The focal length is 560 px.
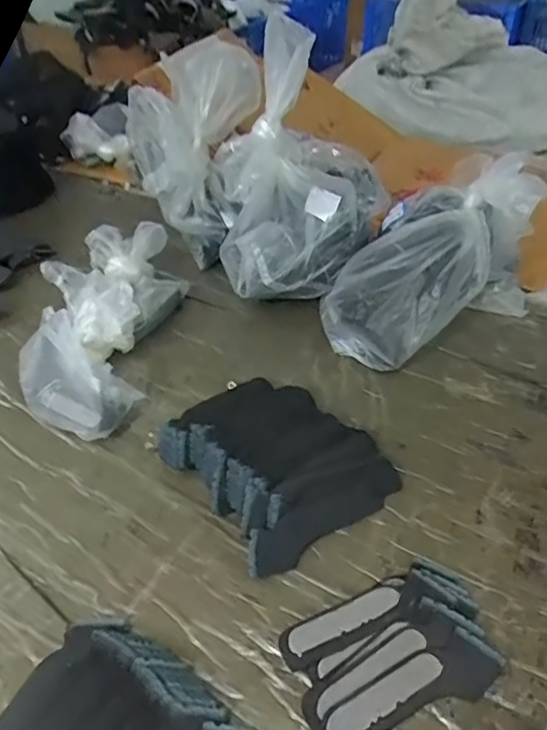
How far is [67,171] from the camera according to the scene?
0.98 meters

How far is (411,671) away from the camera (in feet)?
1.17

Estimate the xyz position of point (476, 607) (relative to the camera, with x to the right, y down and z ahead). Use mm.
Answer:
(142, 170, 389)

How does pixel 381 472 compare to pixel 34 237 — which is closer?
pixel 381 472

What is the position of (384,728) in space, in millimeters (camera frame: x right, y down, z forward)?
(67, 219, 337)

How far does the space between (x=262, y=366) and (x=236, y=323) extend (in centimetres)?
8.9

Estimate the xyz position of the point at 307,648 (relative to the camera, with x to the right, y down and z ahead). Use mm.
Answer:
(23, 186, 367)

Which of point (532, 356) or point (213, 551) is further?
point (532, 356)

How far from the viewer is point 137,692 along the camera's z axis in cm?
34.8

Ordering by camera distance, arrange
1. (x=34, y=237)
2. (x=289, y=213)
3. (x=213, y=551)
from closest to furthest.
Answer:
(x=213, y=551), (x=289, y=213), (x=34, y=237)

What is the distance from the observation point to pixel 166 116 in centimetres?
56.6

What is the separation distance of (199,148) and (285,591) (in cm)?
49.2

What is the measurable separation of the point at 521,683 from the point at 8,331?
610 millimetres

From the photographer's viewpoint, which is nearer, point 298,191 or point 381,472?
point 381,472

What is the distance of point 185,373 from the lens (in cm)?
59.2

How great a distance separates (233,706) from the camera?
35.3cm

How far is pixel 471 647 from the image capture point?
1.194 ft

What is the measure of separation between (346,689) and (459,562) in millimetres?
129

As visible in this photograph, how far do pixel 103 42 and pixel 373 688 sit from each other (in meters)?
2.56

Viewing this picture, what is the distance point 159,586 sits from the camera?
418 millimetres

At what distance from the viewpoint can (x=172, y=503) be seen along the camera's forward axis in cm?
47.2

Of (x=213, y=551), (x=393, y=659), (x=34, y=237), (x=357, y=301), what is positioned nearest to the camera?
(x=393, y=659)

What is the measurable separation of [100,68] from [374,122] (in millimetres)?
1835
